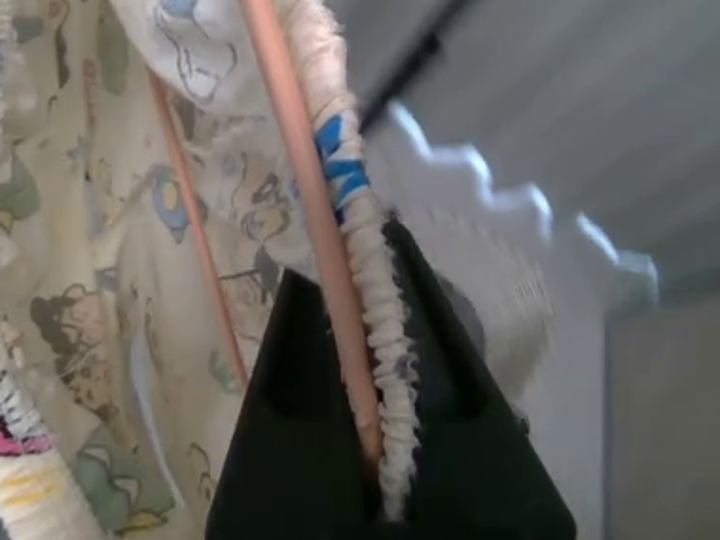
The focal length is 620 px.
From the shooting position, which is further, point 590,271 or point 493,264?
point 590,271

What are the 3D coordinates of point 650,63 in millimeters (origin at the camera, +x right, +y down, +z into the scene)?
(567, -406, 1233)

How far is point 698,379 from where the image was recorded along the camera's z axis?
4.623 ft

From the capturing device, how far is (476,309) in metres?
1.085

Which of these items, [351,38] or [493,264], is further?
[351,38]

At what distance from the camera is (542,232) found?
1673mm

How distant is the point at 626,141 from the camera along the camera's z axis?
1418 mm

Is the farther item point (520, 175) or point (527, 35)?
point (520, 175)

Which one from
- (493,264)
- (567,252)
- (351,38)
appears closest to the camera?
(493,264)

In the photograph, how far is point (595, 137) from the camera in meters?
1.425

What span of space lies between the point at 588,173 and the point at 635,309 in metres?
0.382

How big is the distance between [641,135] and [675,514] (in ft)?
2.633

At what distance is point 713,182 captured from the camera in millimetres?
1472

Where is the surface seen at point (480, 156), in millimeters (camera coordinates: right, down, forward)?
(300, -288, 1567)

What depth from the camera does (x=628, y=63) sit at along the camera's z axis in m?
1.243

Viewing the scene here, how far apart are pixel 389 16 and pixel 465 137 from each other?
387 millimetres

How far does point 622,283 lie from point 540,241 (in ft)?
0.907

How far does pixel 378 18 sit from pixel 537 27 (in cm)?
31.6

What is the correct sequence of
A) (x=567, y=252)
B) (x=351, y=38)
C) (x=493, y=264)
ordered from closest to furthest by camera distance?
(x=493, y=264)
(x=351, y=38)
(x=567, y=252)

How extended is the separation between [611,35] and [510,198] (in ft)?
1.755

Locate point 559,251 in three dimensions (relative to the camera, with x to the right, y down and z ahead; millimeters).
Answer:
(527, -53, 1682)

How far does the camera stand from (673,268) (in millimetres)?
1765

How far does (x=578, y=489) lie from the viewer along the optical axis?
4.819 ft
